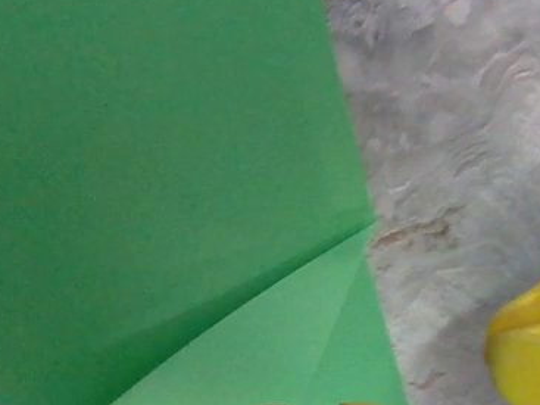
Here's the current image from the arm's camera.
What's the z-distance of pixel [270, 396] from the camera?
About 0.153 m
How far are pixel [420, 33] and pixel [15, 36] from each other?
About 0.111 m
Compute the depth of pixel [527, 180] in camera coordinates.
About 0.202 m
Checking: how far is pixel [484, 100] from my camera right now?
About 0.188 m
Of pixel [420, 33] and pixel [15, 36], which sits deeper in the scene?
Pixel [420, 33]
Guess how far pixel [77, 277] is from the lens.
About 0.126 m
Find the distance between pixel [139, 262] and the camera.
About 0.133 m
